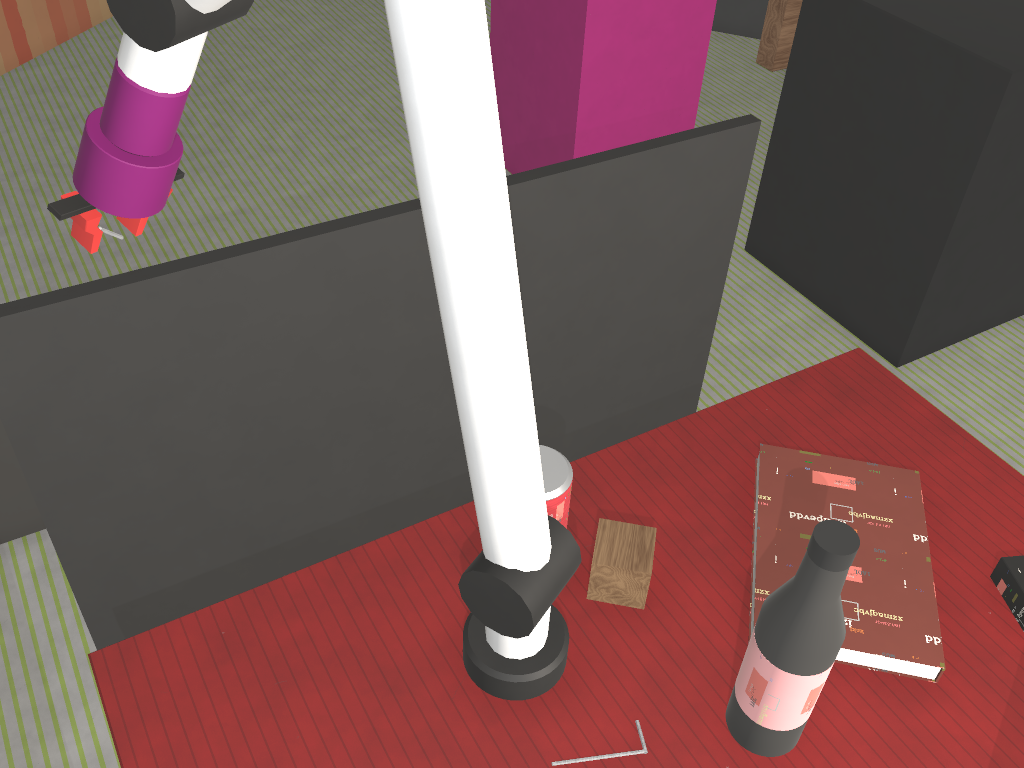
1. What's the grasp width for the block at (622, 563)? Use mm.
approx. 50mm
2. Measure the block at (622, 563) for me, longest side. Use mm.
approx. 71mm
3. Determine whether the bottle is narrower than 30mm. (Y/N)
N
4. Give me the range from the camera to the block at (622, 563). Use mm.
approx. 847mm
